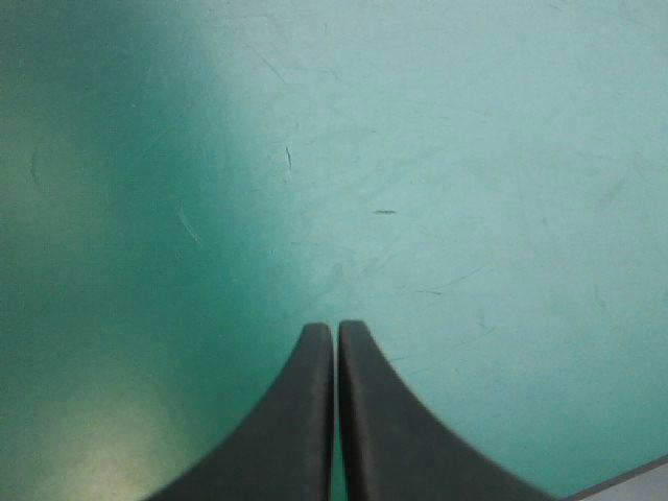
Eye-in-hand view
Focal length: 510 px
Input: distance from camera to pixel (515, 60) (cm)?
Output: Around 25 cm.
Input: how about pixel (580, 176), is it farther than 16 cm from the camera
Output: Yes.
Input: Quick one: depth of pixel (216, 464) (cm)?
Output: Around 7 cm.
